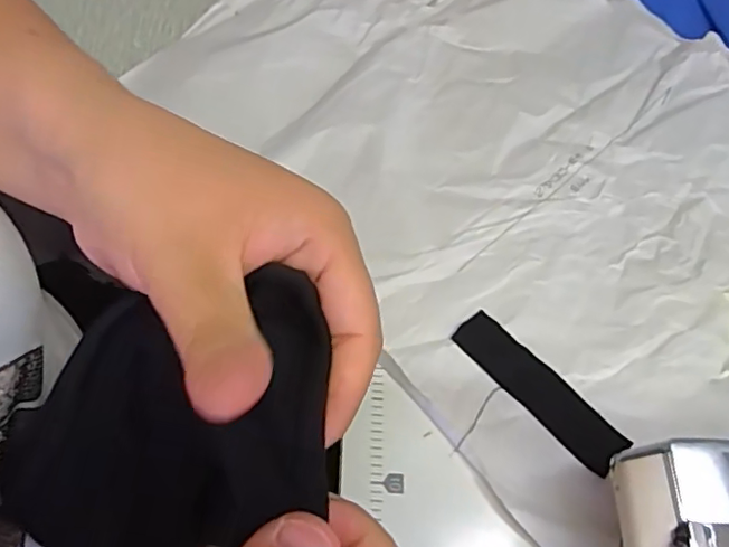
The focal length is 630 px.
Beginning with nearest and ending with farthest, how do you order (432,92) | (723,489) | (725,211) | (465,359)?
(723,489)
(465,359)
(725,211)
(432,92)

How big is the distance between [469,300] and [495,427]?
0.087m

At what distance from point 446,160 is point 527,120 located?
0.079 metres

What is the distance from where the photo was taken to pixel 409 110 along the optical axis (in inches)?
19.58

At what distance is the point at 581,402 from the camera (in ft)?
1.280

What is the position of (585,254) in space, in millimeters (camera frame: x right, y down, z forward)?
(155, -13, 446)

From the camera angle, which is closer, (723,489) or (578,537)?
(723,489)

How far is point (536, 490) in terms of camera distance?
35.9cm

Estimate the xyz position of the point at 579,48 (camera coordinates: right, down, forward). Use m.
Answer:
(0.181, -0.189, 0.540)

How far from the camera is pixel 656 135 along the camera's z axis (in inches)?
19.25

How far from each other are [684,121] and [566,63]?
0.347ft

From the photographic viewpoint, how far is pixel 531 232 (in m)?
0.454

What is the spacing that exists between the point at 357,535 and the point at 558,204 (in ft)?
1.162

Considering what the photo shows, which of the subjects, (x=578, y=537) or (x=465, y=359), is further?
(x=465, y=359)

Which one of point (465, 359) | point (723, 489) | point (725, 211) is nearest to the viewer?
point (723, 489)

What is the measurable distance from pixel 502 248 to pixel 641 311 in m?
0.100

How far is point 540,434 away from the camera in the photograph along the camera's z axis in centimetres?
38.0

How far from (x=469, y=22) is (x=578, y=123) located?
133mm

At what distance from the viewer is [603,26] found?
55.3 centimetres

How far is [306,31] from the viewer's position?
1.740 feet

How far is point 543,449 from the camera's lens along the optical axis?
1.229 ft

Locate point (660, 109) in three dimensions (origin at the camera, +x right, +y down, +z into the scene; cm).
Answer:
(23.1, -12.8, 50.0)

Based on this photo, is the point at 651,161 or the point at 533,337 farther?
the point at 651,161
